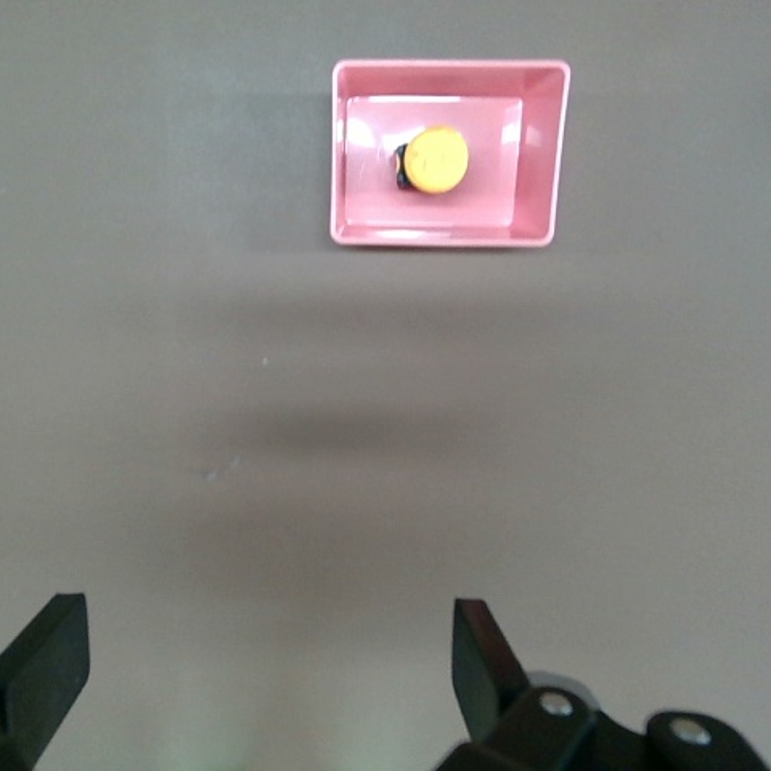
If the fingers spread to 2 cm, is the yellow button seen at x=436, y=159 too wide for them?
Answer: Yes.
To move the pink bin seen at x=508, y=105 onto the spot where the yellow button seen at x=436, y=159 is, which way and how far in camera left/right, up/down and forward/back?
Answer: Left by 6.5 cm, down by 6.4 cm, back by 6.5 cm.
